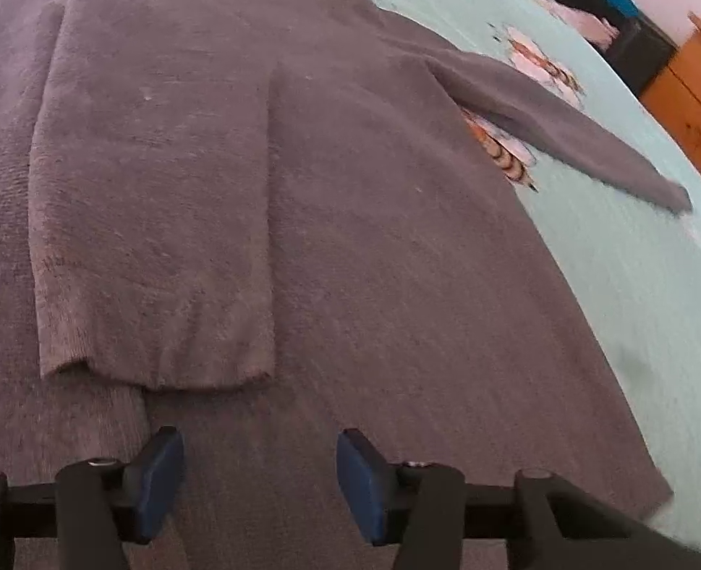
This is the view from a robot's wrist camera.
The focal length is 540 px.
**What depth does the camera see the point at (231, 78) at? (in cm)**
about 26 centimeters

**Camera distance of the point at (143, 132)? (in cm)**
about 21 centimeters

**Tell me how far into the scene the grey sweater @ (341, 196) sits, measured from the camera. (in cm)**
about 25 centimeters

**Where along the depth axis is the point at (430, 276), counting from the camera? (in cm)**
about 24 centimeters

**How far is the point at (33, 235) from me, looking through this camera? (in cm)**
about 15 centimeters

**What's the front-to-back distance from the point at (424, 351) to the point at (700, 455), relative to the camera? (in cm)**
about 7 centimeters

**Report the depth value at the point at (293, 514). (in cm)**
about 15 centimeters

**In three-dimensional space, how far apart are the point at (700, 455) and the point at (293, 514)? (in cm)**
about 28 centimeters

